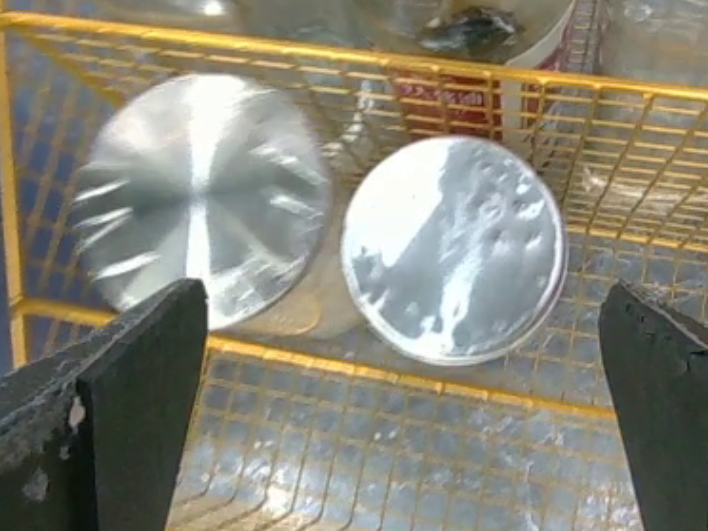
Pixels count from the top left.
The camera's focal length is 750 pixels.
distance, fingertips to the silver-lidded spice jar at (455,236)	42mm
